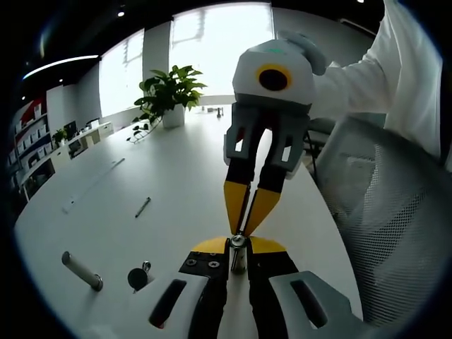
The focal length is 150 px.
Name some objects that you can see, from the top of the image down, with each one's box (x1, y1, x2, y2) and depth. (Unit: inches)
- green potted plant: [133, 66, 206, 128], 24.9 in
- silver metal cylinder: [230, 235, 246, 275], 4.6 in
- silver metal cylinder: [142, 261, 155, 283], 3.4 in
- round black metal part: [128, 268, 148, 292], 2.8 in

